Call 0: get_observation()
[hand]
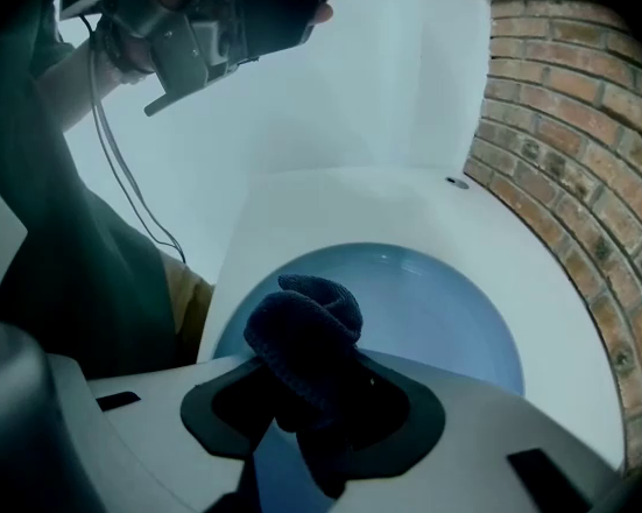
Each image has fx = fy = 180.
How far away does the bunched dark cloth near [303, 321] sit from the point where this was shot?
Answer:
8.4 centimetres
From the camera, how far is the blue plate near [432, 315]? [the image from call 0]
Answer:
15.6 centimetres
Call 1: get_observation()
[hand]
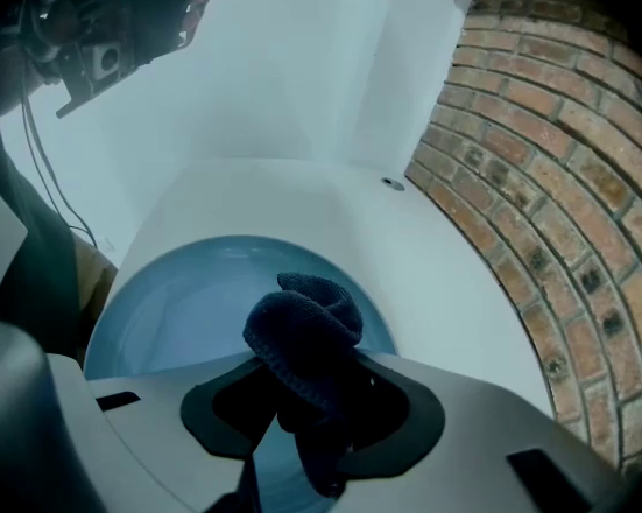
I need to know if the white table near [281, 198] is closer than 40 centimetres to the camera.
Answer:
yes
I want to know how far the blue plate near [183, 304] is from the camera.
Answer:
13.3 centimetres
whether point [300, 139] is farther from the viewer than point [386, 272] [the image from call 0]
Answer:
yes
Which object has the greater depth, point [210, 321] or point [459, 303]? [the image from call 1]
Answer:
point [459, 303]
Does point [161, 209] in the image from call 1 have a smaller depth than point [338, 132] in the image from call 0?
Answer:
yes
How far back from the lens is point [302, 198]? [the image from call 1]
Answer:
29.2 centimetres
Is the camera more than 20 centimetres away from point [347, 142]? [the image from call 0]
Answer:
yes
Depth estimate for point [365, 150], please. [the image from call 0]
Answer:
40.6 centimetres
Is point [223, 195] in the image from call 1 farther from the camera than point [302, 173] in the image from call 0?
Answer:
no
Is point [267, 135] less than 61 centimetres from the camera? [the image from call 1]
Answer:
yes
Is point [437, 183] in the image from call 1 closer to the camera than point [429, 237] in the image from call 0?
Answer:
no
